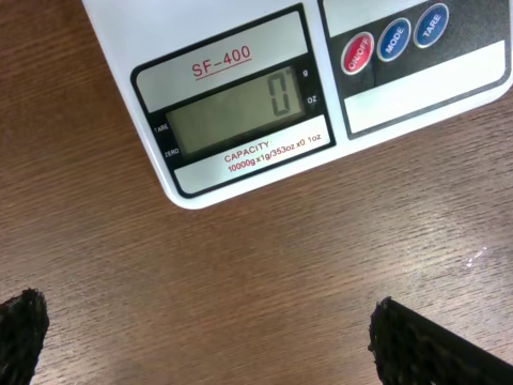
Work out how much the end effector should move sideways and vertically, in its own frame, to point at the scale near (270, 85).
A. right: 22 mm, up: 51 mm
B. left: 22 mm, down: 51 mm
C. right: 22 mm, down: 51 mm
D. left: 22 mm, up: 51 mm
A.
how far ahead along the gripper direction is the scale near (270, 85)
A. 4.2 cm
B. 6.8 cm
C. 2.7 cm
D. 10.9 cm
B.
